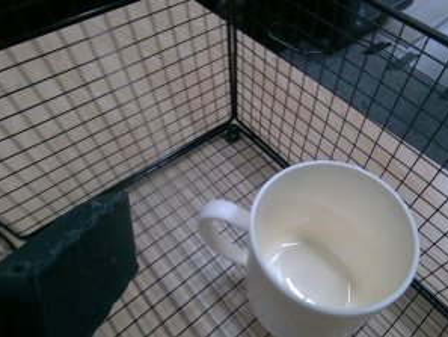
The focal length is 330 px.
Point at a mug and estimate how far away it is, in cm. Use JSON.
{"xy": [328, 260], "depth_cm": 23.5}
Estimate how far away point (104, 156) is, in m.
0.295
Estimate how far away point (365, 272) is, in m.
0.213
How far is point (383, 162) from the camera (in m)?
0.306
